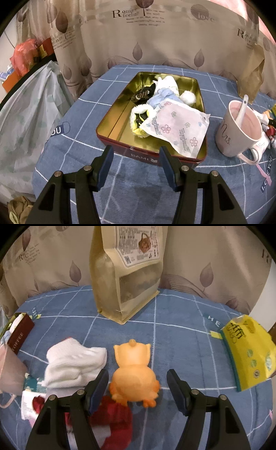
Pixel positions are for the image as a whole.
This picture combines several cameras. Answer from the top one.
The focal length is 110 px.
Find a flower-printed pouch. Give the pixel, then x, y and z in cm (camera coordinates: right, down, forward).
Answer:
[177, 127], at (6.4, 1.4, 15.2)

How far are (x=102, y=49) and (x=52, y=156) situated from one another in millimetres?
495

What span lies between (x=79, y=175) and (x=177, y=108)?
16.6 cm

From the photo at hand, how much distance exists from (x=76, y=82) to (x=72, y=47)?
0.21 m

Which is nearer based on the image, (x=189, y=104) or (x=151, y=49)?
(x=189, y=104)

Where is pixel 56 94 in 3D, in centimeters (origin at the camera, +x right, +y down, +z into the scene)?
(-49.0, -15.0, 50.0)

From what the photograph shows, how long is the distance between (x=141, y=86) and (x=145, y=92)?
0.08m

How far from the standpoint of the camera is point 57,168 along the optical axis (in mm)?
165

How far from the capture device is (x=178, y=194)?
0.407 ft

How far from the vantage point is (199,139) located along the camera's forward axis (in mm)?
133

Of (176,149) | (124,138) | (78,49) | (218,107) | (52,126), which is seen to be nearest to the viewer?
(176,149)

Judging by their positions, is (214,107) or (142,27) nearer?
(214,107)

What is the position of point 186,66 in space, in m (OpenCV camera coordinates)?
(0.233, -0.239, 0.400)

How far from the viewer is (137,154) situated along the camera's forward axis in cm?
15.3

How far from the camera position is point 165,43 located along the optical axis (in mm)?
350

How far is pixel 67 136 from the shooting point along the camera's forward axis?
22.2 centimetres

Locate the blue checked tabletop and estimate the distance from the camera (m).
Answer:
(138, 198), 0.129 m

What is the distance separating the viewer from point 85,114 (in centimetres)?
26.5

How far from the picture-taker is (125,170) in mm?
163
